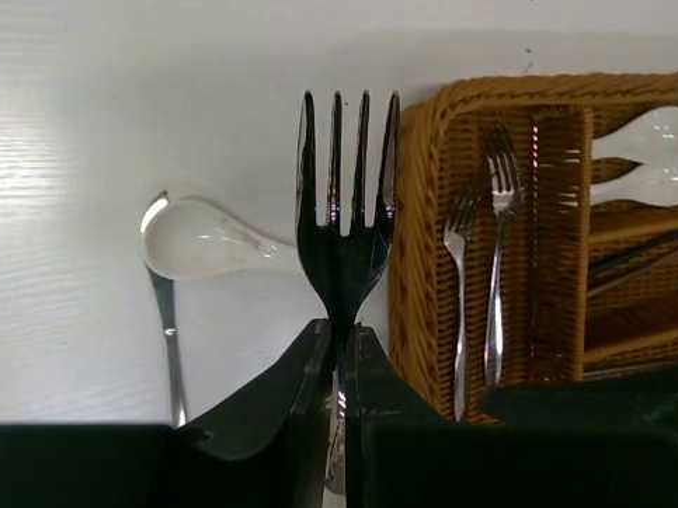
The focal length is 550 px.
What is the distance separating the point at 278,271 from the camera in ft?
1.099

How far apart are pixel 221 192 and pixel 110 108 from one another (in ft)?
0.228

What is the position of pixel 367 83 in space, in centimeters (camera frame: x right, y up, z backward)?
(1.7, 10.3, -33.7)

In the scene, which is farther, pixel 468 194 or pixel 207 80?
pixel 468 194

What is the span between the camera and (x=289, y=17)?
0.312 m

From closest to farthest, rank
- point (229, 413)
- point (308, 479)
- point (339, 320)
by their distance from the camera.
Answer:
point (229, 413) → point (308, 479) → point (339, 320)

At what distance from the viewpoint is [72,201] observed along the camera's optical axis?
28.4 centimetres

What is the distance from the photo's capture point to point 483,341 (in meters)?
0.401

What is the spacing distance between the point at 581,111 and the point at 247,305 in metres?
0.236

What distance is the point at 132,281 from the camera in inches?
11.89

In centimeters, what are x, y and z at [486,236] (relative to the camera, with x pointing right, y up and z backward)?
(10.4, 1.2, -38.4)

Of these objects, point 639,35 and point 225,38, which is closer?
point 225,38

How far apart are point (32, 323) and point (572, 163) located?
0.329 meters

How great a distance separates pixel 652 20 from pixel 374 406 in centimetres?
46.1

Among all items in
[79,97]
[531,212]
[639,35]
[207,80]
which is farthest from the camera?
[639,35]

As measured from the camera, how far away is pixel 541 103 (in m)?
0.319

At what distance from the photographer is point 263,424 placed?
0.079 metres

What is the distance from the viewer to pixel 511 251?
0.396 metres

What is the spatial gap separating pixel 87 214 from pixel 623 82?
32.2cm

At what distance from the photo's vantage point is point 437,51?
0.353 m

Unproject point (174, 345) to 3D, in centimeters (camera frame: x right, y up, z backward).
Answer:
(-9.4, -5.3, -31.6)

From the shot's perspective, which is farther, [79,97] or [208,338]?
[208,338]

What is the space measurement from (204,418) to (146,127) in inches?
9.48
